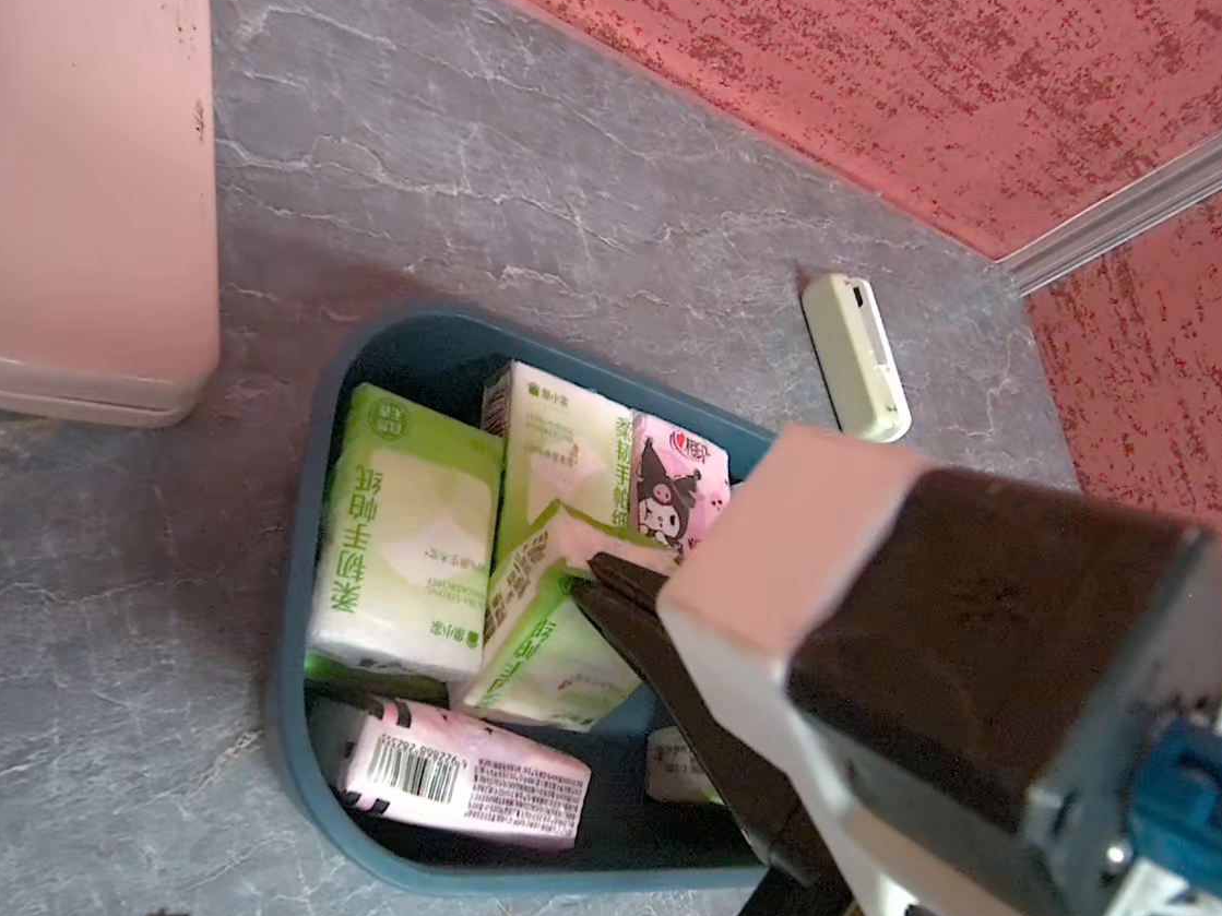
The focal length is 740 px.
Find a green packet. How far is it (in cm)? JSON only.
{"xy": [415, 476], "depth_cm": 21.6}
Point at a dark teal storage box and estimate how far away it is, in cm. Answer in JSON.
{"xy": [429, 354], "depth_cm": 23.9}
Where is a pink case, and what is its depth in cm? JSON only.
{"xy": [72, 230], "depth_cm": 21.1}
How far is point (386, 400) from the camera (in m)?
0.217
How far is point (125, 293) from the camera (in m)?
0.214
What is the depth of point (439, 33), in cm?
36.4
